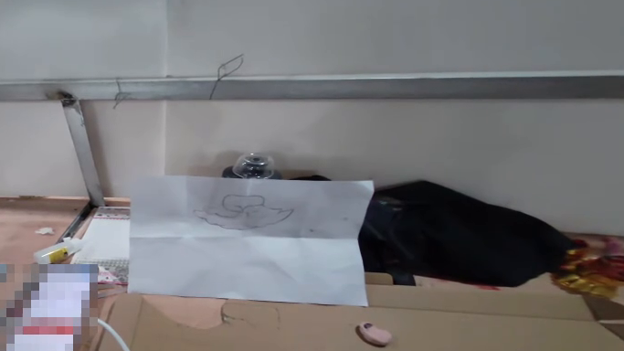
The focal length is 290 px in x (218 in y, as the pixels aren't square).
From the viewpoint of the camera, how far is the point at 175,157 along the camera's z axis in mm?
456

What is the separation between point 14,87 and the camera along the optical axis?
0.991ft

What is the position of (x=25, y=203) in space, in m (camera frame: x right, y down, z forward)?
(-0.538, 0.053, 0.406)

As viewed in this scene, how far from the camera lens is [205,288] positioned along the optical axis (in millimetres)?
340

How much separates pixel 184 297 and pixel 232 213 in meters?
0.16

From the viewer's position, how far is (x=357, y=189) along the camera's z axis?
16.89 inches

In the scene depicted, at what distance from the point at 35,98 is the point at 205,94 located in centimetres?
24.9

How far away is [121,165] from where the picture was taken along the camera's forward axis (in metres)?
0.44

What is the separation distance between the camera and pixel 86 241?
1.173ft

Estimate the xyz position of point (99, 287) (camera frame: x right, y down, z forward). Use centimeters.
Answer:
(-25.1, 19.0, 28.8)

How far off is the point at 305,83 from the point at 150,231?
1.047 feet

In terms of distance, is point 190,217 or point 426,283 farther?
point 426,283

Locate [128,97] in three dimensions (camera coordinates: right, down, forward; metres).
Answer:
(-0.236, -0.156, 0.373)

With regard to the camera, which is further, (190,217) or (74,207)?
(74,207)

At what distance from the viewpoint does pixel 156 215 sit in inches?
12.82

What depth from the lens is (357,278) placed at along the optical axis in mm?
419

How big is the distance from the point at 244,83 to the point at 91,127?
0.25 m

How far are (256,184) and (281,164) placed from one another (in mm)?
159

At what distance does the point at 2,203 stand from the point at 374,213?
0.69 metres

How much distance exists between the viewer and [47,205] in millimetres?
419
